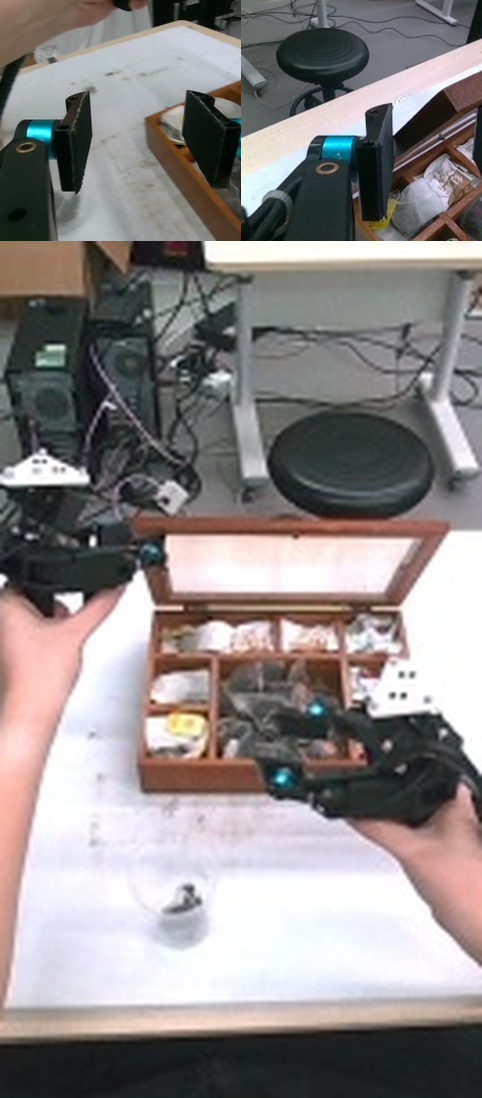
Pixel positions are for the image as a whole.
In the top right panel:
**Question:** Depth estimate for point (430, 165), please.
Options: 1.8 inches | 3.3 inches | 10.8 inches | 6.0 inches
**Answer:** 10.8 inches

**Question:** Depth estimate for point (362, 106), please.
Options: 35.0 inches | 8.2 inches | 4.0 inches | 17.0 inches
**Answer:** 17.0 inches

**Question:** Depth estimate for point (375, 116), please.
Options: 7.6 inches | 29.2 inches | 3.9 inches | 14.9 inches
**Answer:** 3.9 inches

